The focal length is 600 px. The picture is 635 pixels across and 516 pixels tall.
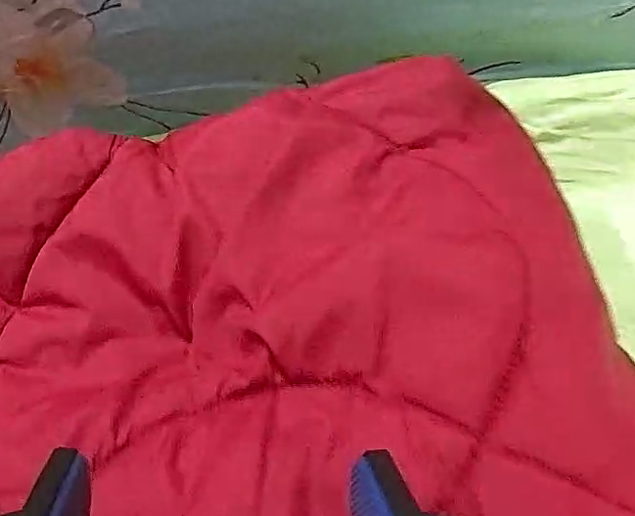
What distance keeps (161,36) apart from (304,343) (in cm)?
19.5

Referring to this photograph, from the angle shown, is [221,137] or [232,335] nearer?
[232,335]

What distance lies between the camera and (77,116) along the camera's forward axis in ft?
1.079

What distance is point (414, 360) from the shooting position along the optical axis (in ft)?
0.546

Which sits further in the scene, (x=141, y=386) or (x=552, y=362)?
(x=141, y=386)

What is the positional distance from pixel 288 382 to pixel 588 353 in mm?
90

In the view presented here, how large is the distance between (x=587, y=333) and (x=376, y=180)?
87 mm

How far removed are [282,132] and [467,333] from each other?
102 mm

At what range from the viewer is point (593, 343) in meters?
0.164

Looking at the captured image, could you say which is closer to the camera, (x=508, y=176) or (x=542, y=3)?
(x=508, y=176)

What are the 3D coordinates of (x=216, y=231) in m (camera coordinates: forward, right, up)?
(0.207, -0.035, 0.009)

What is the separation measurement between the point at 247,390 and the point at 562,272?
10.5 centimetres

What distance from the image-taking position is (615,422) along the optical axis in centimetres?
14.9

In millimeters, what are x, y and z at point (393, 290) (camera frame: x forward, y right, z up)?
(178, 23, -9)

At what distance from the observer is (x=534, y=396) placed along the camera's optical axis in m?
0.155

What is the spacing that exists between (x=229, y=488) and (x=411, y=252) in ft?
0.291

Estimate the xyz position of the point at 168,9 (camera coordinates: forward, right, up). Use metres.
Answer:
(0.276, -0.070, 0.126)

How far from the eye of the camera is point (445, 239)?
0.610ft

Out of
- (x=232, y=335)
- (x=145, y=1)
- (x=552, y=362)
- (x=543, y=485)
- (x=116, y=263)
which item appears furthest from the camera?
(x=145, y=1)

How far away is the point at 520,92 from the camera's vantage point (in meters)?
0.305

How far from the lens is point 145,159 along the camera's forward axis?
235 mm

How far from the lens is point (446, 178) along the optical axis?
20.4cm

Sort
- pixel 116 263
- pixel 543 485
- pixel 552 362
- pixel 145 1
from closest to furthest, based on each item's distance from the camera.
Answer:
pixel 543 485
pixel 552 362
pixel 116 263
pixel 145 1
